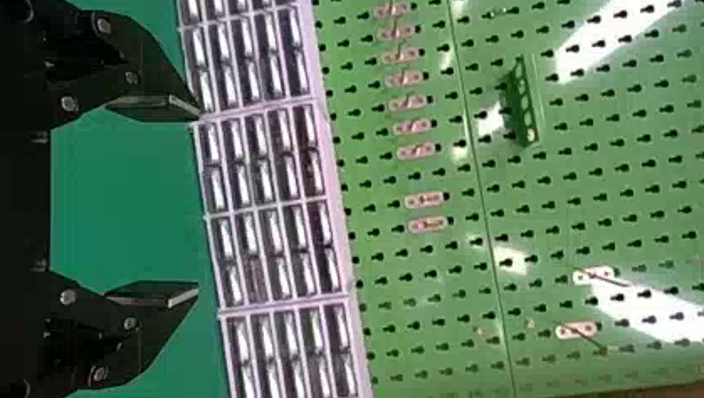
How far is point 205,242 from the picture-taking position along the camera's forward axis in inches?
24.23

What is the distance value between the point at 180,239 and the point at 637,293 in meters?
0.830

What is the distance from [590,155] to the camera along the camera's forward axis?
2.314 ft

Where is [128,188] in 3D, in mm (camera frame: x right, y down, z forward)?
(-278, -13, 450)

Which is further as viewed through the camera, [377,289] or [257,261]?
[377,289]

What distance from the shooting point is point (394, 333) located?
0.734 metres

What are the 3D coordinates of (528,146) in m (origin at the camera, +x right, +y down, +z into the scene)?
(0.351, -0.104, 0.717)

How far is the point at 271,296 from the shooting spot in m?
0.604

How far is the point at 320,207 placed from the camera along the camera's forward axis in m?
0.603

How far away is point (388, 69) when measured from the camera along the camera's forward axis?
0.751 meters

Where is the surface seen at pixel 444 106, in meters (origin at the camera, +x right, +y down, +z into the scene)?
(0.188, -0.188, 0.737)

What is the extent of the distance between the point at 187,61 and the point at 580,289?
0.847 metres

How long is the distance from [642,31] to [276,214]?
2.580ft

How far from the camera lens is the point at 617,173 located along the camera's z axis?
69.9cm

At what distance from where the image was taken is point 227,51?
622mm

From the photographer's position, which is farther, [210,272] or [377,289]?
[377,289]

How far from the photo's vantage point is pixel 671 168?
27.09 inches

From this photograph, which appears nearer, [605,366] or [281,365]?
[281,365]

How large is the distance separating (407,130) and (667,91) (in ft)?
1.662

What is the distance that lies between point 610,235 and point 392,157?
0.453 meters

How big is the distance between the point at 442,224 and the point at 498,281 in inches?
6.18
